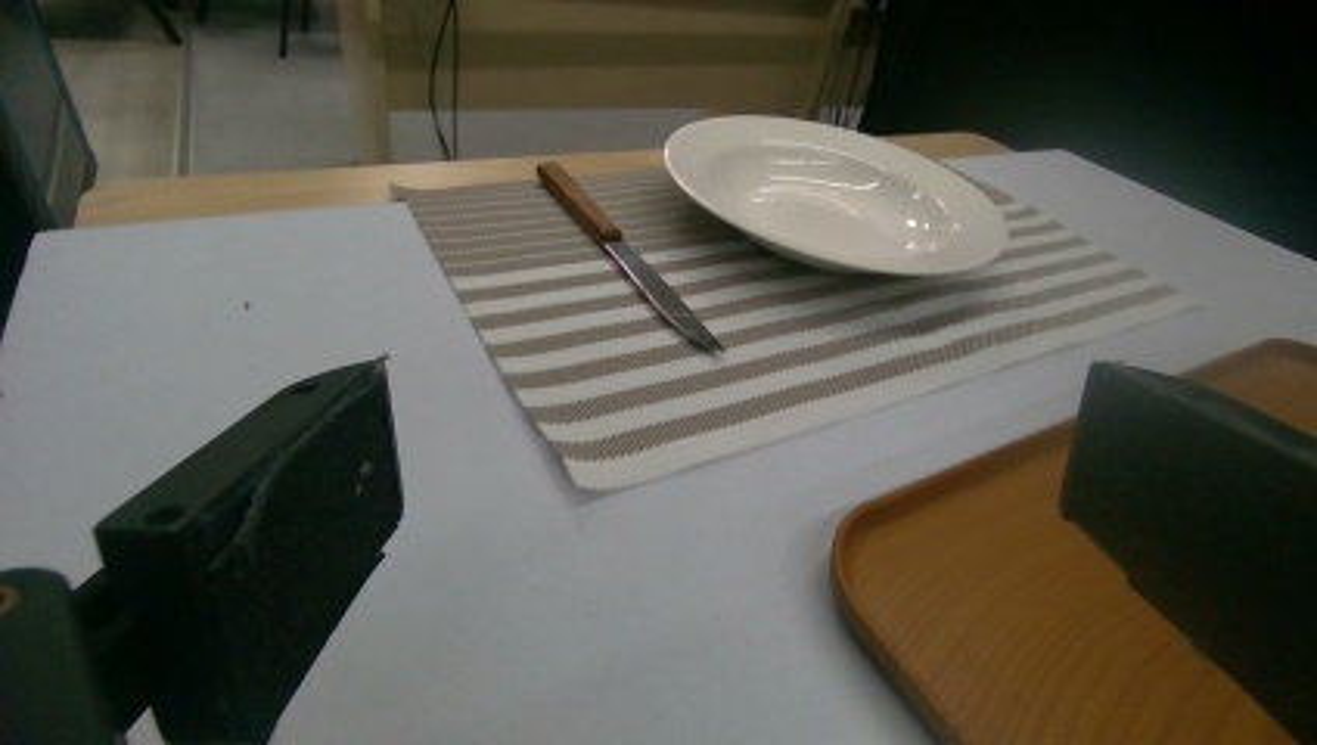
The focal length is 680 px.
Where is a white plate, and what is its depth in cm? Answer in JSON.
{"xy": [849, 203], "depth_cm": 46.0}
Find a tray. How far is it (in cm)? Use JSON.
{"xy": [1029, 656], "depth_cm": 20.8}
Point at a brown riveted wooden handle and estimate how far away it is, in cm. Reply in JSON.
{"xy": [554, 178], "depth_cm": 42.3}
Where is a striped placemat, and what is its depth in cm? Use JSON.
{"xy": [849, 343], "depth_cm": 33.8}
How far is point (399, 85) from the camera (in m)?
1.430
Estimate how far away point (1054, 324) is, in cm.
38.7
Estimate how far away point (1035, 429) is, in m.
0.306
